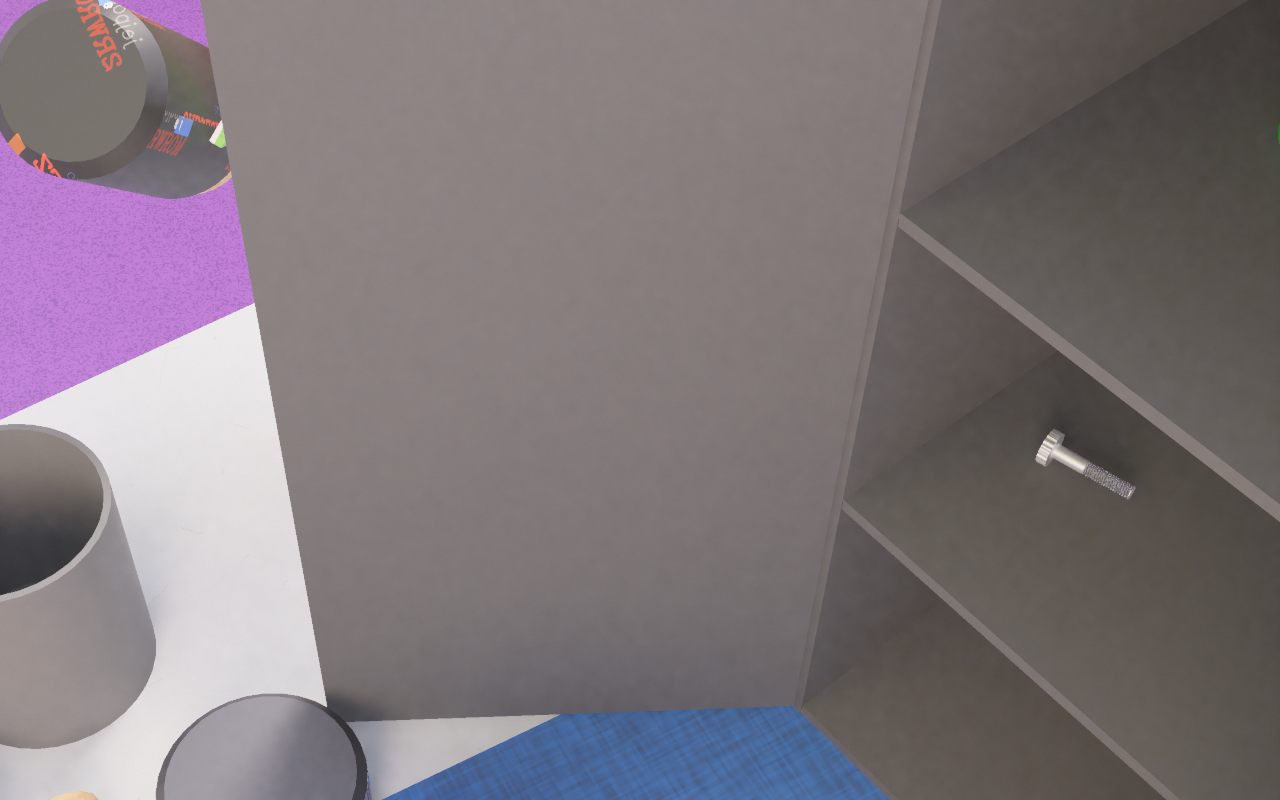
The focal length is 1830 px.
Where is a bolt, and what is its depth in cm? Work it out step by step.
Pixel: (1080, 464)
Opposite edges: (1042, 443), (1134, 489)
Size in the image = sqrt((1134 - 1042)^2 + (489 - 443)^2) = 103 px
Real size: about 3.8 cm
Depth = focal length * real size / size in the image = 1830 * 3.8 / 103 = 67.5 cm
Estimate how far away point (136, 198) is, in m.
2.230
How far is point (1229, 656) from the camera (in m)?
0.654
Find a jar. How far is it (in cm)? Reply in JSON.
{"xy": [111, 100], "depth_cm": 67.2}
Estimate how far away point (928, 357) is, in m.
0.664
